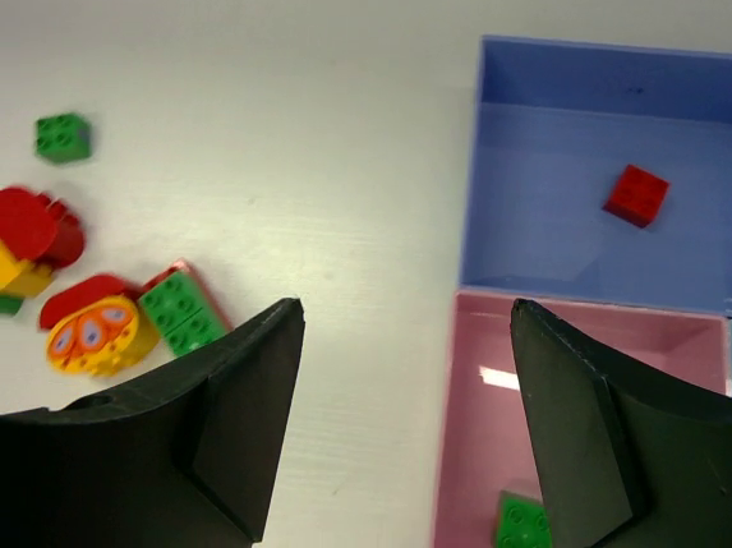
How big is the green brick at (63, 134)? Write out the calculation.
Physical size ≈ 3.7 cm
Opposite edges: (63, 114), (63, 162)
Apparent size = 162 - 114 = 48 px
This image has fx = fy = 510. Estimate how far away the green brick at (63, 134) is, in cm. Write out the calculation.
Distance = focal length × physical size / apparent size = 510 × 3.7 / 48 = 39.3 cm
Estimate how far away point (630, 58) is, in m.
0.32
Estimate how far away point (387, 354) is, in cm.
34.2
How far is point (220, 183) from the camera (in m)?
0.38
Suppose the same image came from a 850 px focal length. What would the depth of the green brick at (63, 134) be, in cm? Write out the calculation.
Distance = focal length × physical size / apparent size = 850 × 3.7 / 48 = 65.5 cm
